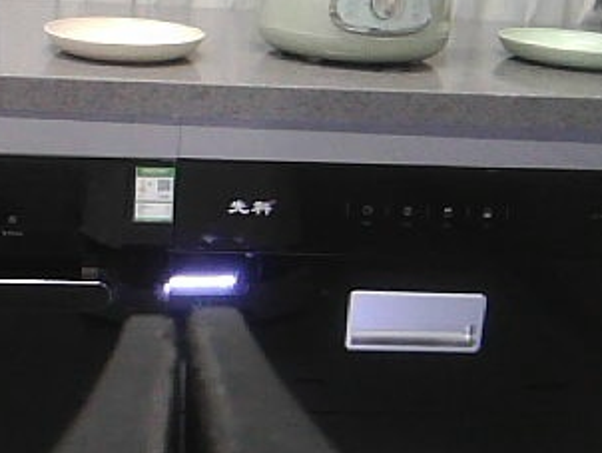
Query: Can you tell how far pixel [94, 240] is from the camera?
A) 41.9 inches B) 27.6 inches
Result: A
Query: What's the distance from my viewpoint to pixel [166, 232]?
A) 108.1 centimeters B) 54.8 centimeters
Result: A
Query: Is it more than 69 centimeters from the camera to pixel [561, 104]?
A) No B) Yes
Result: B
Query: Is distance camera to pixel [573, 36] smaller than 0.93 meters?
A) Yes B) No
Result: B
